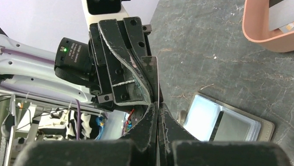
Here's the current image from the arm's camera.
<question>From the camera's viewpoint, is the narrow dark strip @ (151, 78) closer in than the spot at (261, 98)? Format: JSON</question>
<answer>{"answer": true}</answer>
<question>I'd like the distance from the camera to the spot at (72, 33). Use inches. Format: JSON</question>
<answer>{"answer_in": 30.5}</answer>
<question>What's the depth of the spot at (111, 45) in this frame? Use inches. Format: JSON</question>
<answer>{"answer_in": 8.2}</answer>
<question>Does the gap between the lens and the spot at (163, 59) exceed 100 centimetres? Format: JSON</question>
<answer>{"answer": false}</answer>
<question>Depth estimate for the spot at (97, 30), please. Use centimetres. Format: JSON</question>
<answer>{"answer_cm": 22.6}</answer>
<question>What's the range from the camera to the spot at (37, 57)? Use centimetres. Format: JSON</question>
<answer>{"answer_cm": 35.3}</answer>
